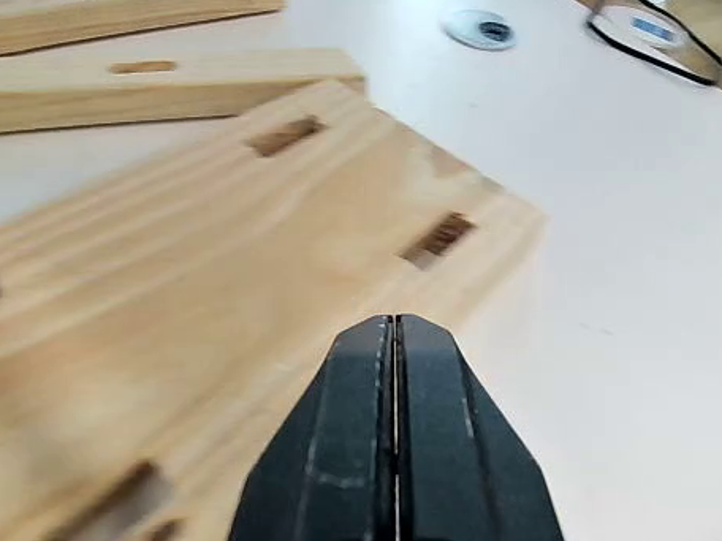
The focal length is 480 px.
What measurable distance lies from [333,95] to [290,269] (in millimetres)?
113

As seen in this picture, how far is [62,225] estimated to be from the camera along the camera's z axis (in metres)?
0.18

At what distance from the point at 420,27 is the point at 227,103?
175 millimetres

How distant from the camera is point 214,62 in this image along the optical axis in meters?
0.26

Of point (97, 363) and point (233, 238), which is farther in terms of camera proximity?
point (233, 238)

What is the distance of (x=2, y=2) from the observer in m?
0.28

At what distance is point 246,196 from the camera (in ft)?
0.64

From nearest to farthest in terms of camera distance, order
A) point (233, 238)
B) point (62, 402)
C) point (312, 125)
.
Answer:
1. point (62, 402)
2. point (233, 238)
3. point (312, 125)

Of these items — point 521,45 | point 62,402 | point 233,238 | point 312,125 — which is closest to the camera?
point 62,402

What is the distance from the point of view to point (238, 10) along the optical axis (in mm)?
329

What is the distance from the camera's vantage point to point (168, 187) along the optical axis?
0.19 meters

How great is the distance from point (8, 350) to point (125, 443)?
4.7cm

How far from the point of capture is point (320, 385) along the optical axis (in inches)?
2.92

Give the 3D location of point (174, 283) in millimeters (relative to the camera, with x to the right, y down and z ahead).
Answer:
(-62, 5, 164)

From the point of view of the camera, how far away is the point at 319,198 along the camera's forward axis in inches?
7.77

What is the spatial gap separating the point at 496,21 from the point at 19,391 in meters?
0.38

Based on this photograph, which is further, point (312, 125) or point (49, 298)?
point (312, 125)

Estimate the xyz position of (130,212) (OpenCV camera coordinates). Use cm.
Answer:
(-8.4, -2.1, 18.3)

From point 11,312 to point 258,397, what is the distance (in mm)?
80

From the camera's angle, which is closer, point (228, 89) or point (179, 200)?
point (179, 200)

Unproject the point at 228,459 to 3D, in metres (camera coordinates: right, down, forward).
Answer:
(-0.036, 0.052, 0.129)

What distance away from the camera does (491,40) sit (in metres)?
0.35

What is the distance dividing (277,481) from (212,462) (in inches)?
3.08
